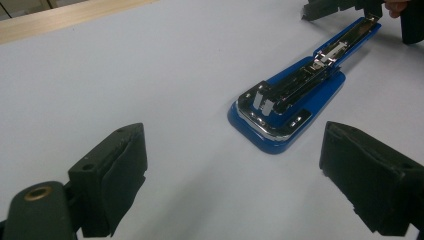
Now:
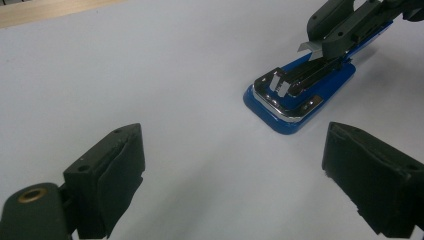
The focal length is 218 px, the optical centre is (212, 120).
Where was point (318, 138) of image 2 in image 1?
[308, 156]
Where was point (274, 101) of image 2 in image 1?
[259, 119]
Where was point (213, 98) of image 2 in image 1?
[195, 117]
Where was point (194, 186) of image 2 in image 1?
[174, 220]
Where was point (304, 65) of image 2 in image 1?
[291, 77]
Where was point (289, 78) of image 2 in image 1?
[275, 93]
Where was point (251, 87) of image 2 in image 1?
[235, 104]
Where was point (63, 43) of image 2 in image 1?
[36, 65]
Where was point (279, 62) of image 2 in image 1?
[265, 74]
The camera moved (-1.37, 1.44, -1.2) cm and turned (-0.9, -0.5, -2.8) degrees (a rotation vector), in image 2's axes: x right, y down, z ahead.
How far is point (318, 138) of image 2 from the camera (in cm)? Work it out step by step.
Match in image 1: (308, 156)
Lens distortion: small
Corrected for the turn = (308, 156) rotated by (0.9, 0.5, 2.8) degrees = (308, 157)
Disparity in y = 157 − 138 = 19 px
Pixels from centre = 157 − 120 = 37 px
Depth = (focal length × move down − pixels from centre × move ahead) ÷ disparity = (218 × 1.44 − 37 × (-1.2)) ÷ 19 = (313.92 − (-44.4)) ÷ 19 = 358.32 ÷ 19 = 18.9 cm
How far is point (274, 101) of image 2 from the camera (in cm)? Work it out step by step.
Match in image 1: (259, 119)
Lens distortion: small
Corrected for the turn = (259, 119) rotated by (0.9, 0.5, 2.8) degrees = (261, 118)
Disparity in y = 118 − 101 = 17 px
Pixels from centre = 118 − 120 = -2 px
Depth = (focal length × move down − pixels from centre × move ahead) ÷ disparity = (218 × 1.44 − (-2) × (-1.2)) ÷ 17 = (313.92 − 2.4) ÷ 17 = 311.52 ÷ 17 = 18.3 cm
